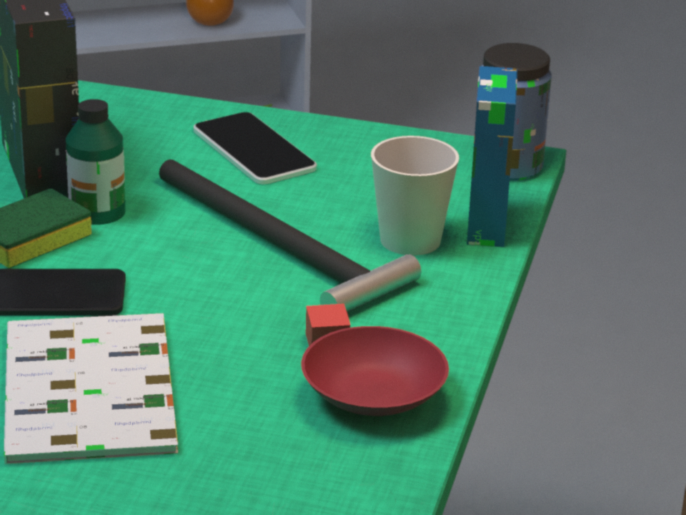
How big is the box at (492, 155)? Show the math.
Physical size ≈ 18.0 cm
Edges: (486, 245), (498, 67)
Size in pixels = √((498 - 486)² + (245 - 67)²) = 178 px
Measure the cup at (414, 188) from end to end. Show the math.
Physical size ≈ 12.2 cm
Edges: (414, 136), (414, 254)
Size in pixels = 254 - 136 = 118 px
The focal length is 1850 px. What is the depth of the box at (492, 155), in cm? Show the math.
Depth = focal length · physical size / size in pixels = 1850 · 18.0 / 178 = 187.1 cm
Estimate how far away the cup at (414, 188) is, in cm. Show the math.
Depth = focal length · physical size / size in pixels = 1850 · 12.2 / 118 = 191.3 cm
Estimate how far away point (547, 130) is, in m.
3.82
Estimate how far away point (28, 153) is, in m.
1.89
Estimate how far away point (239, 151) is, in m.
2.03
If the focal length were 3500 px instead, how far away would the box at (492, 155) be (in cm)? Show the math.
Depth = focal length · physical size / size in pixels = 3500 · 18.0 / 178 = 353.9 cm
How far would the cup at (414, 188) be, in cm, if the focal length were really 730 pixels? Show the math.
Depth = focal length · physical size / size in pixels = 730 · 12.2 / 118 = 75.5 cm
